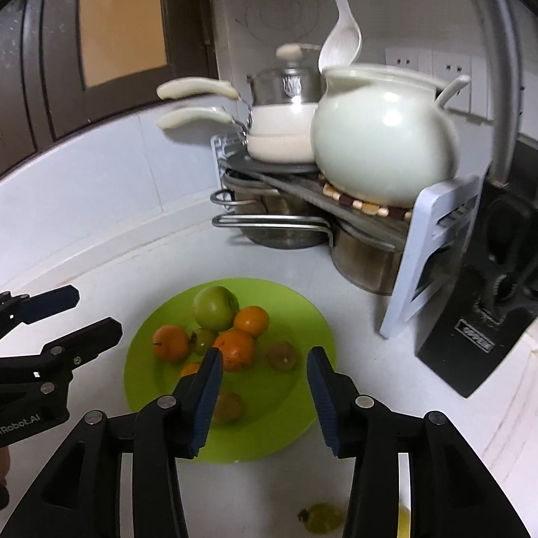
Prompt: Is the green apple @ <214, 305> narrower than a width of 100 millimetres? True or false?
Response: true

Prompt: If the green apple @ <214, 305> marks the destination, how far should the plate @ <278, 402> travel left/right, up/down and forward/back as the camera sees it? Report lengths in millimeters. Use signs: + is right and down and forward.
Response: -65, -85, +48

